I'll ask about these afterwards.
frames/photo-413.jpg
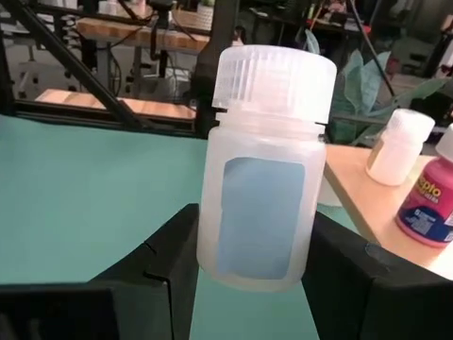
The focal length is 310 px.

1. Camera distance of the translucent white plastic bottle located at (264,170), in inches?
Estimated at 3.0 inches.
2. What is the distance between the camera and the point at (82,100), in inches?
Depth: 25.2 inches.
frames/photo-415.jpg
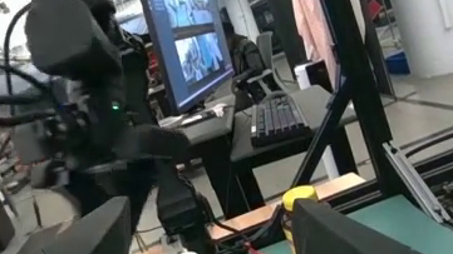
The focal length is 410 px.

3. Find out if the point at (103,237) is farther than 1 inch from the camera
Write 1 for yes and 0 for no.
1
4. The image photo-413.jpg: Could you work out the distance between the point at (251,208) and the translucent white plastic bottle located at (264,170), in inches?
Straight line: 0.4 inches.
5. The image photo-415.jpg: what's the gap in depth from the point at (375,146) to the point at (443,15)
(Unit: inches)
The point at (443,15) sits 123.3 inches further back.
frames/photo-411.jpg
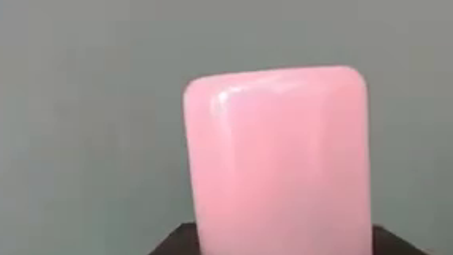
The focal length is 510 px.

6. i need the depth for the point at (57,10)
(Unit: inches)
I'd estimate 6.3 inches.
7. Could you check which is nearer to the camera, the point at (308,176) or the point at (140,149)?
The point at (308,176) is the nearer one.
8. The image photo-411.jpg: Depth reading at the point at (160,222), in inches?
5.7 inches or so.
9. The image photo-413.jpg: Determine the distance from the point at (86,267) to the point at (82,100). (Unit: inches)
~17.2 inches
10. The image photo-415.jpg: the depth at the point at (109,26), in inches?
It's roughly 16.2 inches from the lens.
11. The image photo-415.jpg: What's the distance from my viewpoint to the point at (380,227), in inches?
It's 26.5 inches away.
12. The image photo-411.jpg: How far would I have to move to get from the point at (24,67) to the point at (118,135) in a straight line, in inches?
About 1.5 inches, straight-line.
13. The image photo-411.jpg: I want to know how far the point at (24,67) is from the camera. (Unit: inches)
Close to 6.3 inches.
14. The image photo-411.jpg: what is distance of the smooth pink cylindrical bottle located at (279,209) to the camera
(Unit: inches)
Estimated at 3.4 inches.
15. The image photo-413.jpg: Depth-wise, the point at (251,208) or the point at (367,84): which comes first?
the point at (251,208)
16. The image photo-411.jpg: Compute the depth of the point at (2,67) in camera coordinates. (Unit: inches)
I'd say 6.3 inches.
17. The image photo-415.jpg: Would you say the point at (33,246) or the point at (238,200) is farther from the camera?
The point at (33,246) sits farther back.
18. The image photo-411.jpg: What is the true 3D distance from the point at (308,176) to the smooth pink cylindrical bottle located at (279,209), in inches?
About 0.3 inches, straight-line.
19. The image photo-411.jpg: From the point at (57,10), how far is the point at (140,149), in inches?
My estimate is 2.0 inches.
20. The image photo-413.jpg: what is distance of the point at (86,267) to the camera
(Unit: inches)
Looks like 12.5 inches.
